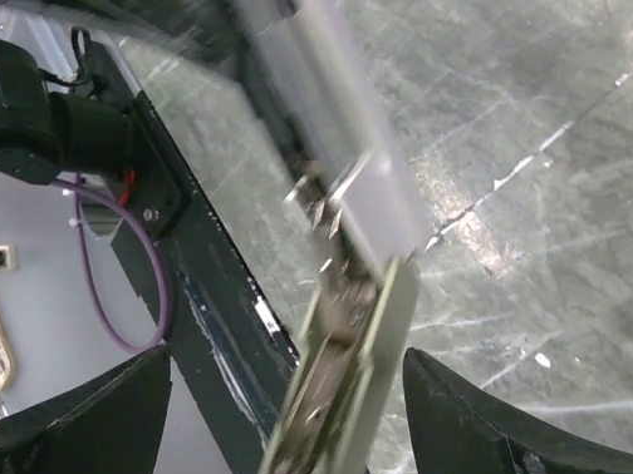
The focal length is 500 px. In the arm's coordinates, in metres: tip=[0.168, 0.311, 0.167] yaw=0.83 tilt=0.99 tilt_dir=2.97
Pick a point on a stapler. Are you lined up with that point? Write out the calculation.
Stapler: at (289, 53)
Where the gripper would land if lowered vertically: (311, 353)
Offset right in the picture ≈ 0.016 m (measured parallel to the ground, though from here the point appears left of the landing spot)
Offset up in the picture ≈ 0.081 m
Picture right, in the arm's axes = (cos(yaw), sin(yaw)) = (cos(0.83), sin(0.83)) = (0.675, 0.738)
Picture up, in the arm's axes = (-sin(yaw), cos(yaw)) = (-0.738, 0.675)
Move = offset right × picture right + offset up × picture up = 0.016 × (0.675, 0.738) + 0.081 × (-0.738, 0.675) = (-0.049, 0.066) m
Target = tip + move = (0.168, 0.311) + (-0.049, 0.066) = (0.119, 0.377) m
Length of the move = √((-0.049)² + 0.066²) = 0.082 m
Lined up (within 0.02 m)? 0.082 ≥ 0.02, so no
